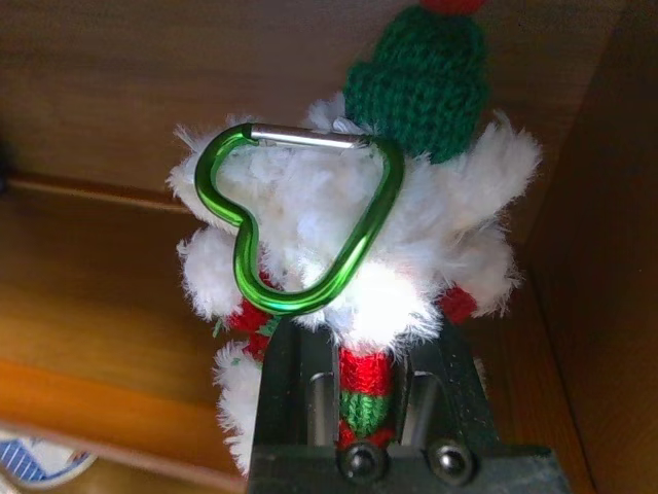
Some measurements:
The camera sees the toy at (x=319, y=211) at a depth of 76 mm.
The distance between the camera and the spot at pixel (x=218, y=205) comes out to 80 mm.
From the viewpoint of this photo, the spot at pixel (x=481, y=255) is 88 mm away.
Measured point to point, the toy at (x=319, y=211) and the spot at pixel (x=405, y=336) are 29 mm apart.
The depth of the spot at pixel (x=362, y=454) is 61 mm.
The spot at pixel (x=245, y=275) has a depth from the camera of 76 mm.
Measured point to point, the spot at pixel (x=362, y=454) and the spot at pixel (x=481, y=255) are 49 mm apart.
